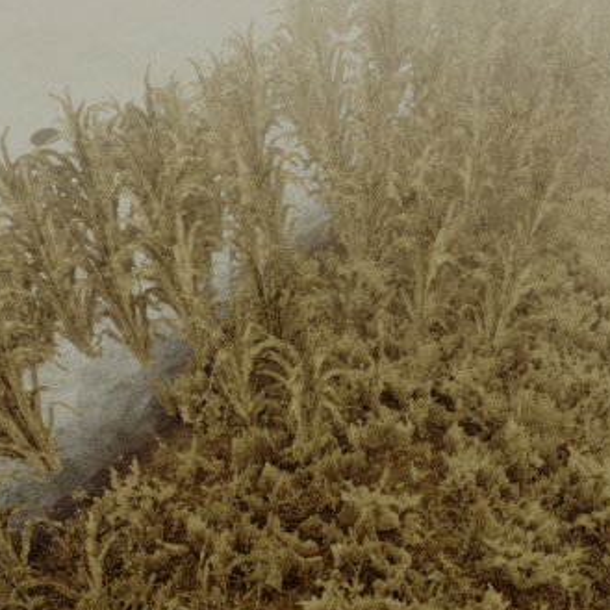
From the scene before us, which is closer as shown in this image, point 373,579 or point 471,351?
point 373,579

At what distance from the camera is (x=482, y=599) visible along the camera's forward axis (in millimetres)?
4060

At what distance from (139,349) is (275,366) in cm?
175

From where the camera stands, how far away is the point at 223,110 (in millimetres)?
7678

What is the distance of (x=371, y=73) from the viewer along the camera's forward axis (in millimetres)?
7854

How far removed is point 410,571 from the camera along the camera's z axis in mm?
4283

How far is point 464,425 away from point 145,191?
3534 mm

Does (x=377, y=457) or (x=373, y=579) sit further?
(x=377, y=457)

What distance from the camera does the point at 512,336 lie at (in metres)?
5.49

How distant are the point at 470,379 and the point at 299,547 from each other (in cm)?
187

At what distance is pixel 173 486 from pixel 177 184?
117 inches

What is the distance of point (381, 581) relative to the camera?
4085 mm

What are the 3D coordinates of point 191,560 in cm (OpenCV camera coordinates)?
(-81, 186, 458)

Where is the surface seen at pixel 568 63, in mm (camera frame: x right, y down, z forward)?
(3436, -3144, 7297)

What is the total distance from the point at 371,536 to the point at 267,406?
130cm

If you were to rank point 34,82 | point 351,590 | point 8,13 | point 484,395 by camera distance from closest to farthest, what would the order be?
point 351,590, point 484,395, point 34,82, point 8,13

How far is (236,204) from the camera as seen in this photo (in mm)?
6246

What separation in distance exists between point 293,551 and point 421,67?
16.8 ft

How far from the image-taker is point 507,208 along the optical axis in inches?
256

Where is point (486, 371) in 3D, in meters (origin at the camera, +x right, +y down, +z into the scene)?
(1.54, 0.55, 4.97)

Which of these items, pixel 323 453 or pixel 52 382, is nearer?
pixel 323 453

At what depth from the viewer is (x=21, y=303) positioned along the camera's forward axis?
5.67 m

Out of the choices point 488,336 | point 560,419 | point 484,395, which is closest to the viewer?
point 560,419
